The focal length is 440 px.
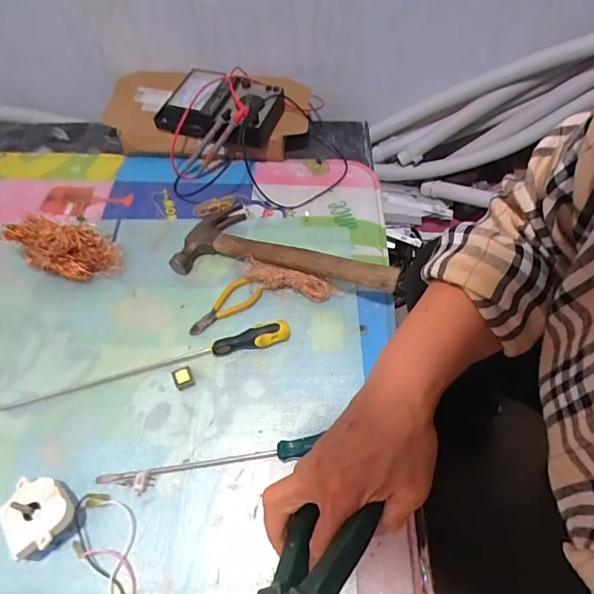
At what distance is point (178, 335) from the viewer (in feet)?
1.825

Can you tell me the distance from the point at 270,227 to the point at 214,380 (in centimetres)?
24.0

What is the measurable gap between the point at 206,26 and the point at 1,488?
70.5 cm

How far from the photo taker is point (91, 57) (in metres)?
0.737

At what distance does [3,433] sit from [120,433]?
0.427 ft

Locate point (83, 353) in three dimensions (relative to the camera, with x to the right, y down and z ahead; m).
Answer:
(-0.266, 0.070, 0.551)

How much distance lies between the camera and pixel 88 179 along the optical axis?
69.7 cm

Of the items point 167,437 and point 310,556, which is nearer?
point 310,556

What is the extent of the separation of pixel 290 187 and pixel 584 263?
0.486m

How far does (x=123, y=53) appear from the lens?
75.4 centimetres

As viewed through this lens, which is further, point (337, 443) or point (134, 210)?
point (134, 210)

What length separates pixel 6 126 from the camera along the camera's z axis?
2.485 ft

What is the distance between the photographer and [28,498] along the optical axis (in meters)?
0.432

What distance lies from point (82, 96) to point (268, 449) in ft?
2.332

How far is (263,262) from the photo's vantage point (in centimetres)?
57.6

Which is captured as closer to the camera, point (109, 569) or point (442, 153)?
point (109, 569)

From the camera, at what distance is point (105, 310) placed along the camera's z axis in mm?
578

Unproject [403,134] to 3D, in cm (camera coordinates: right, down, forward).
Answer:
(20.9, -31.8, 86.7)

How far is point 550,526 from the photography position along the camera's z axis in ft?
2.183

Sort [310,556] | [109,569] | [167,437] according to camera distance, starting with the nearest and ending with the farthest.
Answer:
[310,556], [109,569], [167,437]

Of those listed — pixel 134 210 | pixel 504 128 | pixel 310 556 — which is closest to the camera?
pixel 310 556

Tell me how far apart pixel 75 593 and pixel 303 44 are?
0.756 meters

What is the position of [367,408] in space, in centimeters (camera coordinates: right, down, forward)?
(5.0, 7.9, 31.3)
